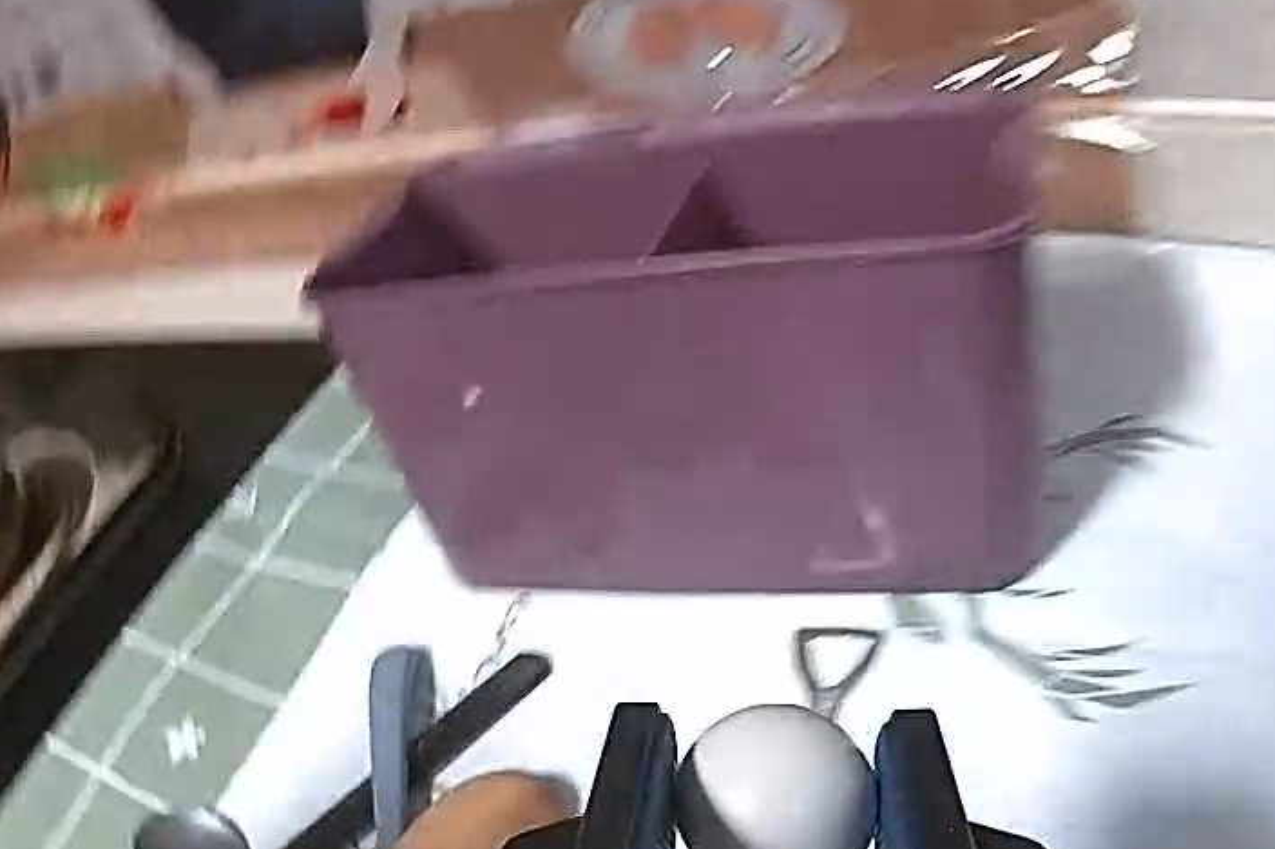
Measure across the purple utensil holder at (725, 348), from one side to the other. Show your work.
Physical size ~ 13.1 cm
Opposite edges: (673, 124), (680, 589)
Apparent size = sqrt((680 - 673)**2 + (589 - 124)**2) = 465 px
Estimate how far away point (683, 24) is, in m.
0.418
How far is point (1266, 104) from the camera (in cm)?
36.1
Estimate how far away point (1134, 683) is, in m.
0.260
